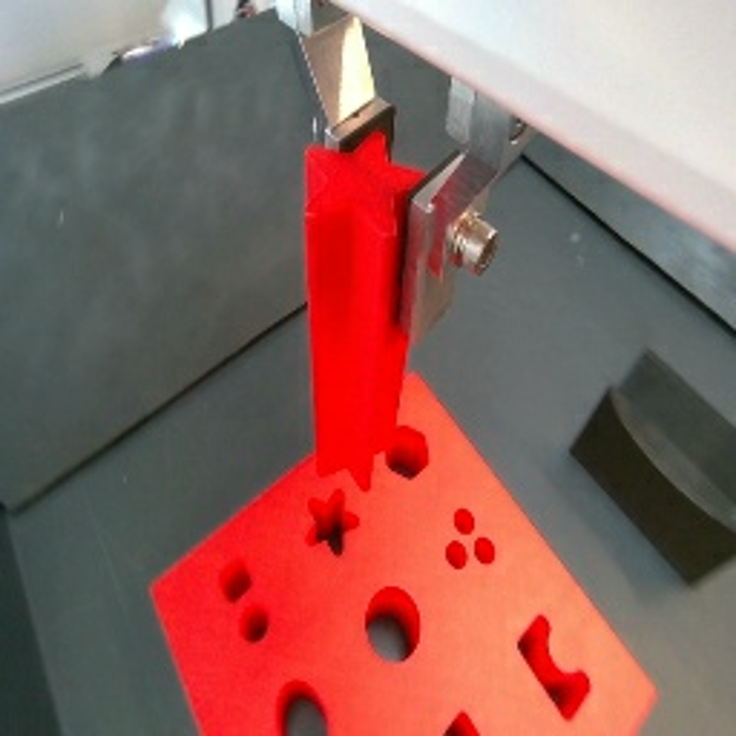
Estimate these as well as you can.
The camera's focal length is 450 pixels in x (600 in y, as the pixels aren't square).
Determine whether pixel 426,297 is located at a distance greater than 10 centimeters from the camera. yes
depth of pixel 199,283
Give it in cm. 41
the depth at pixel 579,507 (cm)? 38
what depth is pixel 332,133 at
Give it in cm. 13
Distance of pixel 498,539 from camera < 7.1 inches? no
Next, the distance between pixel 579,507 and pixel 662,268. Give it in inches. 11
